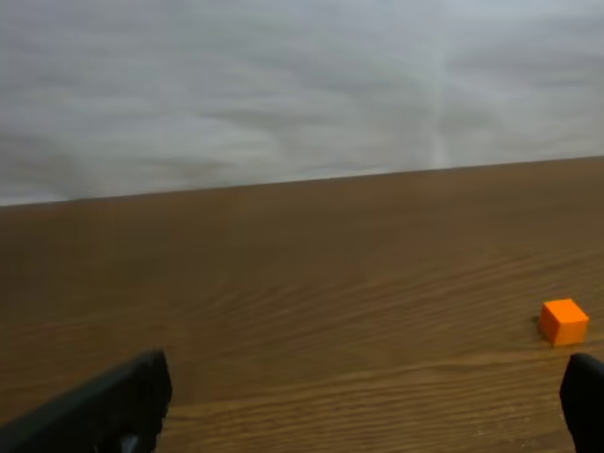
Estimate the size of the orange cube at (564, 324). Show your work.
True span: about 3.7 cm
Edges: (564, 300), (564, 345)
Span in pixels = 345 - 300 = 45 px
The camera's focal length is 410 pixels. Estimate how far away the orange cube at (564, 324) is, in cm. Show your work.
Depth = focal length * true span / span in pixels = 410 * 3.7 / 45 = 33.7 cm
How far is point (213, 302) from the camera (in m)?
0.387
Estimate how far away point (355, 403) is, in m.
0.288
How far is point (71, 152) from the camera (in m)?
0.561
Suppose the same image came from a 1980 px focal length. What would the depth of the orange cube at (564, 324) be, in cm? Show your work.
Depth = focal length * true span / span in pixels = 1980 * 3.7 / 45 = 162.8 cm
